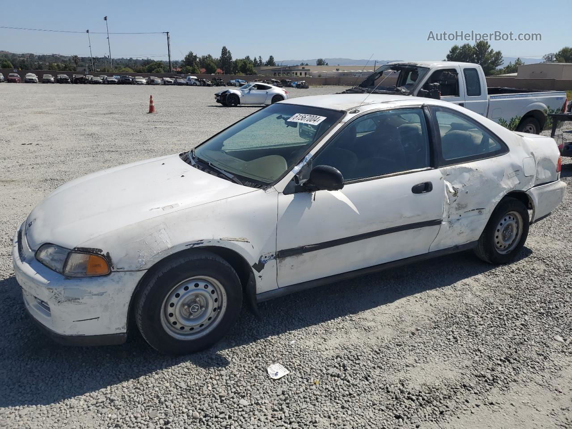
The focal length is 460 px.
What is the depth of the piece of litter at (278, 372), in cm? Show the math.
Edges: (268, 376), (285, 367)
Real size: about 11.9 cm
Apparent size = sqrt((285 - 268)^2 + (376 - 367)^2) = 19 px
Distance = focal length * real size / apparent size = 460 * 11.9 / 19 = 288.1 cm
